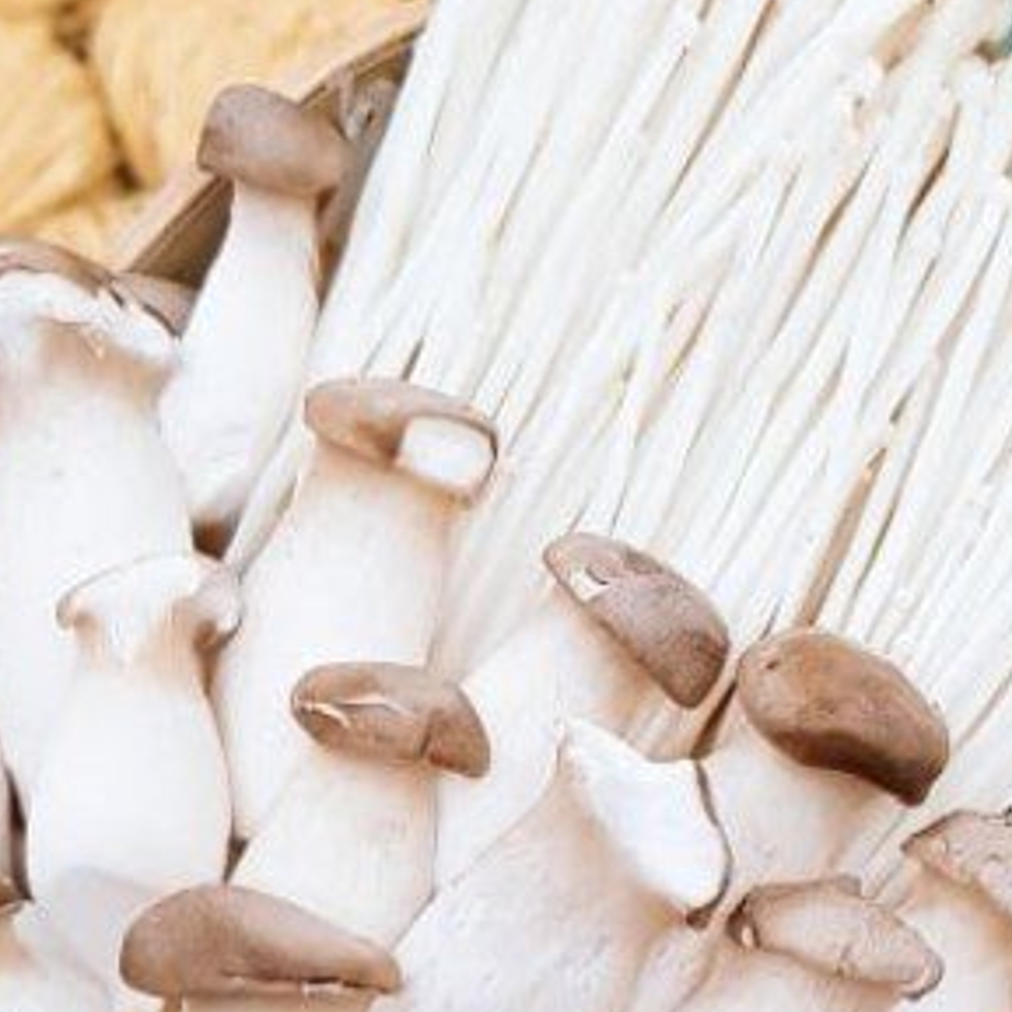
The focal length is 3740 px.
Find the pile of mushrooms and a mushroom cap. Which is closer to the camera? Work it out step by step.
Pile of mushrooms: at (845, 873), depth: about 40.4 cm
Mushroom cap: at (246, 947), depth: about 35.8 cm
Compare the depths: 35.8 < 40.4
Closer to the camera: mushroom cap
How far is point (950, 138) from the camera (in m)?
0.447
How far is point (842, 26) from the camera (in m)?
0.435
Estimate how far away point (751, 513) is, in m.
0.428
